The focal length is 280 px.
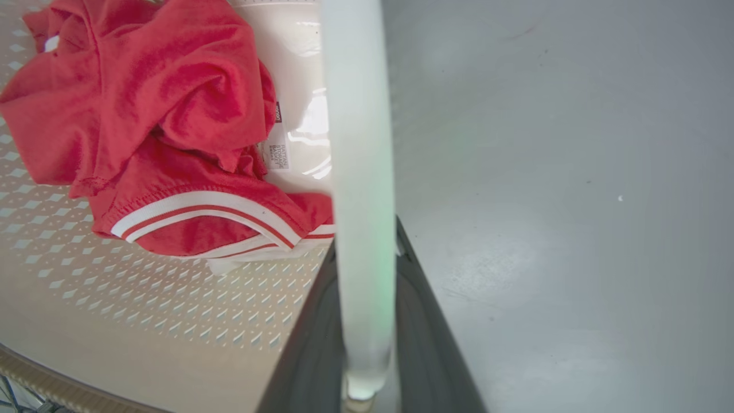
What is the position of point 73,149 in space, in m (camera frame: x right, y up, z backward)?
(-0.190, 0.035, -0.178)

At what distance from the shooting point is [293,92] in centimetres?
22.4

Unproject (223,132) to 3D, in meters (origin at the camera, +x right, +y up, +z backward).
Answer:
(-0.095, 0.048, -0.190)

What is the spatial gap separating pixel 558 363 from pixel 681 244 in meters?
0.14

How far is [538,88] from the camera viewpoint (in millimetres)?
190

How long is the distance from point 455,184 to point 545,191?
6.6 cm

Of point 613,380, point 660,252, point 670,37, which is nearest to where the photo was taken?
point 670,37

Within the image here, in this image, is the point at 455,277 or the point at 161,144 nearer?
the point at 161,144

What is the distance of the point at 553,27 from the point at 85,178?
32.3 cm

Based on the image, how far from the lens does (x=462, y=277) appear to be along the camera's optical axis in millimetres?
251

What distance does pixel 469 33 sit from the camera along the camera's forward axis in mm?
188

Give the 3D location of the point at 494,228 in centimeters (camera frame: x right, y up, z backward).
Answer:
(10.5, -2.0, -23.1)

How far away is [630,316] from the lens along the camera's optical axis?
22.9 cm

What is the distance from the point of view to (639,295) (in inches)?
8.73

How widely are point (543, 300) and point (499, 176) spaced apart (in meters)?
0.12

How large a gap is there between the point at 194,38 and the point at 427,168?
0.592 ft

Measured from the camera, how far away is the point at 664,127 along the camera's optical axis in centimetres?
18.1

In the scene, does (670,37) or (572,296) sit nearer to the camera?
(670,37)

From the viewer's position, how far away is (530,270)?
0.23 meters

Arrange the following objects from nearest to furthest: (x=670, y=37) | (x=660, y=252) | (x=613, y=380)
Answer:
(x=670, y=37) → (x=660, y=252) → (x=613, y=380)

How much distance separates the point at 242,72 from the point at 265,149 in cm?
6.9

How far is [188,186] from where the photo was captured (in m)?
0.19
